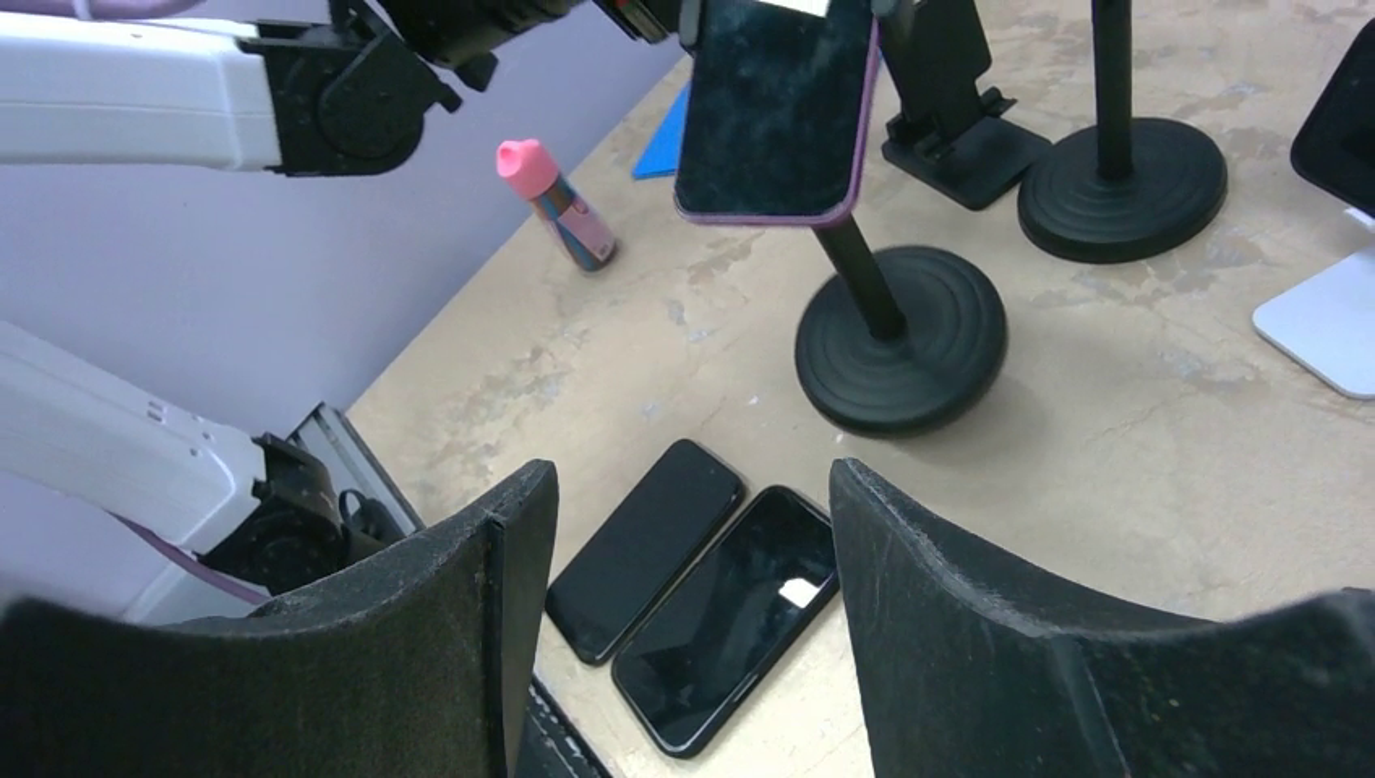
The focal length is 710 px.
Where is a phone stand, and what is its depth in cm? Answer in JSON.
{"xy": [903, 320], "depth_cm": 36.0}
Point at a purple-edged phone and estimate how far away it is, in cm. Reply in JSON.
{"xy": [785, 60], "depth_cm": 25.0}
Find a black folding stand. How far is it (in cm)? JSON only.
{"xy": [957, 146], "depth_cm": 51.3}
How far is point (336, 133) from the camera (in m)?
0.32
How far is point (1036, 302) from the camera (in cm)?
42.2
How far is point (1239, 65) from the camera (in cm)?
44.9
